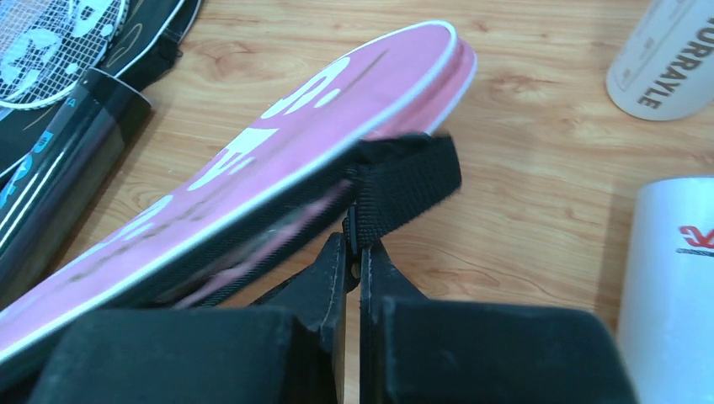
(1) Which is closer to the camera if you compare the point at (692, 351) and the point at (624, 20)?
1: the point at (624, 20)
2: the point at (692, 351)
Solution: 2
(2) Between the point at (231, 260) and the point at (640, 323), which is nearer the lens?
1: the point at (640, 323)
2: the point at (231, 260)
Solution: 2
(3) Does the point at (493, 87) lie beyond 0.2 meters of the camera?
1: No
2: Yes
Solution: 2
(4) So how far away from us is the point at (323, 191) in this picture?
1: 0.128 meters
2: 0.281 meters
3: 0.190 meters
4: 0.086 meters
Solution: 1
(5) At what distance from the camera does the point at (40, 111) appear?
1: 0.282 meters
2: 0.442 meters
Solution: 2
